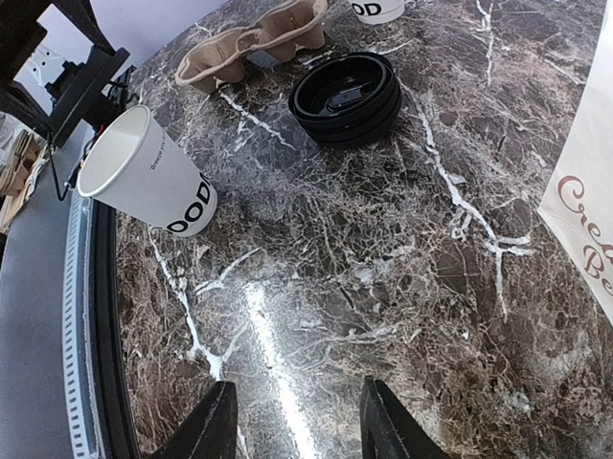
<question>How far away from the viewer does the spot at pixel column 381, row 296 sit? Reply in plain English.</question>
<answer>Estimated at 8.1 inches.</answer>
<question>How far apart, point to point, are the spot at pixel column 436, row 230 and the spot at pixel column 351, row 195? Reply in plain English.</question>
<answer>Straight line: 2.8 inches.</answer>
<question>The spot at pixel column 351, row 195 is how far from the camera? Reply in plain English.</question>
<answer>About 9.7 inches from the camera.</answer>
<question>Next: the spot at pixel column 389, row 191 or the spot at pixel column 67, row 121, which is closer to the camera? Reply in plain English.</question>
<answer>The spot at pixel column 67, row 121 is closer.</answer>
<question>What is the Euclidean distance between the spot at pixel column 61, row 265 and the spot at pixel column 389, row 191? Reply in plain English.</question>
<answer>It comes to 18.1 inches.</answer>
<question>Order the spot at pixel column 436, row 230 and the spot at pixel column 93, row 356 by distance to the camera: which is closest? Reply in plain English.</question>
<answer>That would be the spot at pixel column 436, row 230.</answer>
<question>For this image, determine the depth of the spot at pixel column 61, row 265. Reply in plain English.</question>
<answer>15.9 inches.</answer>
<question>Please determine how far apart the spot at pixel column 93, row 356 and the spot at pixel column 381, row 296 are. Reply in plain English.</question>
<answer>Somewhere around 12.2 inches.</answer>
